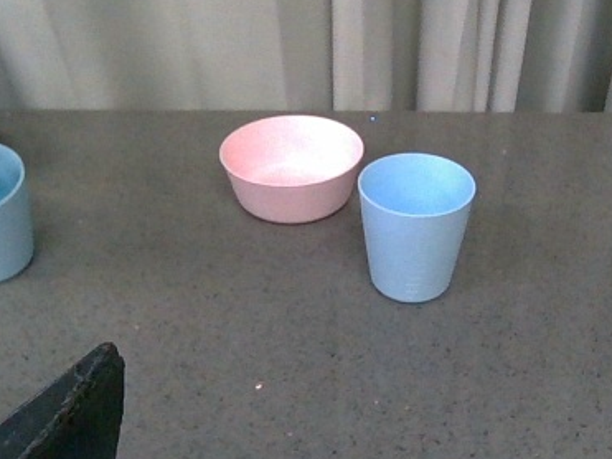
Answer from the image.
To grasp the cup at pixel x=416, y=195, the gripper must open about 6.5 centimeters.
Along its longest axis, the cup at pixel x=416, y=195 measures 10.3 centimeters.
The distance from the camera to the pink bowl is 60.6 centimeters.
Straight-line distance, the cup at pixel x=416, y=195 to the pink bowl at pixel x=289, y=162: 16.8 centimeters.
